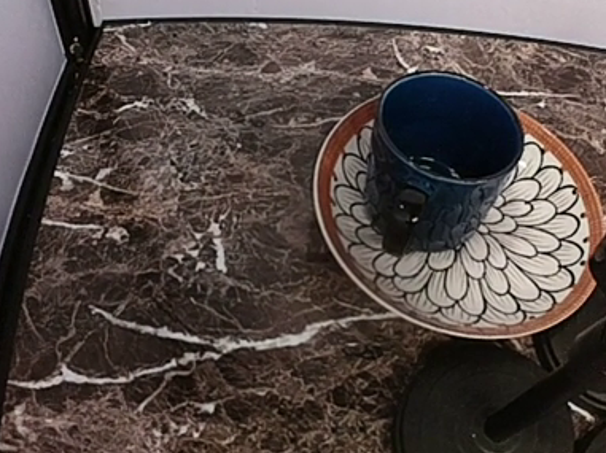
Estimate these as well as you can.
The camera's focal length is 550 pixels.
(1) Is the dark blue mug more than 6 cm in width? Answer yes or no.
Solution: Yes.
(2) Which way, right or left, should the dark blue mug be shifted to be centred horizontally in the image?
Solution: Left.
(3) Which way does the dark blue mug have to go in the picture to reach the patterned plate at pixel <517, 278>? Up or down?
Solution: Down.
